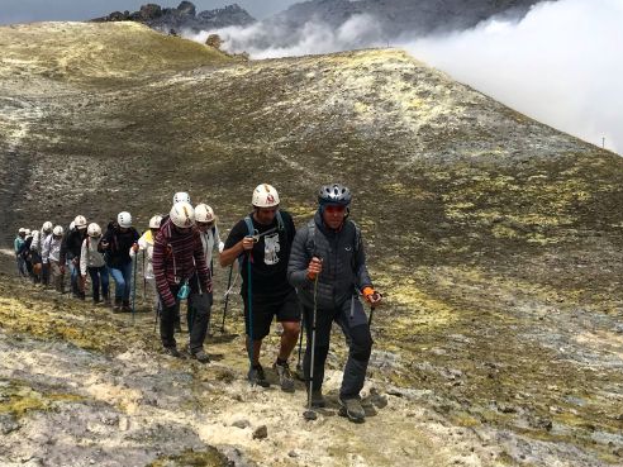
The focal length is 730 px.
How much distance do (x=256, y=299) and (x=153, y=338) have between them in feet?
11.9

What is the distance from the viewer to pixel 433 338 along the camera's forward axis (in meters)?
15.6

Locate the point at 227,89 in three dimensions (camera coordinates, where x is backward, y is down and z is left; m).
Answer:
(-46.29, -9.17, 5.32)

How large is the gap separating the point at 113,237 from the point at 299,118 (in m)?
21.8

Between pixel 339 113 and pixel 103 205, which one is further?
pixel 339 113

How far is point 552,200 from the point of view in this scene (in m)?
26.4

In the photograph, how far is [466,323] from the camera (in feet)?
55.7

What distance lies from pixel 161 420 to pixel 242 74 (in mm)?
42539

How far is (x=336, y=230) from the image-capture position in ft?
31.5

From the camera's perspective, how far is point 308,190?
29.9 m

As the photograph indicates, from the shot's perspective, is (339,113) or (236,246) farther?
(339,113)

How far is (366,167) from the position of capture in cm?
3212

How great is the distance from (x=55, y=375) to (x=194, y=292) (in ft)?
9.97

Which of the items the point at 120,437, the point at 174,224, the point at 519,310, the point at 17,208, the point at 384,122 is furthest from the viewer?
the point at 384,122

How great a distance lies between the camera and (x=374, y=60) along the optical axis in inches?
1705

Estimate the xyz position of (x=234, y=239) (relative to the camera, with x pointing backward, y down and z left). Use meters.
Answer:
(-10.75, 0.08, 1.11)

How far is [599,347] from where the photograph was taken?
15388 millimetres

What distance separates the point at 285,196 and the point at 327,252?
1997 centimetres

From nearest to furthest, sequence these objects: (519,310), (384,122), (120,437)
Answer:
(120,437), (519,310), (384,122)

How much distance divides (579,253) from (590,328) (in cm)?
612

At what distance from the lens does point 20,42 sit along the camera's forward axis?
7409 centimetres

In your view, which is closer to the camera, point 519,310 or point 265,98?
point 519,310

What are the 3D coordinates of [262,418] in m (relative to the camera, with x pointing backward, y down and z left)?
(-9.46, 2.33, 0.61)
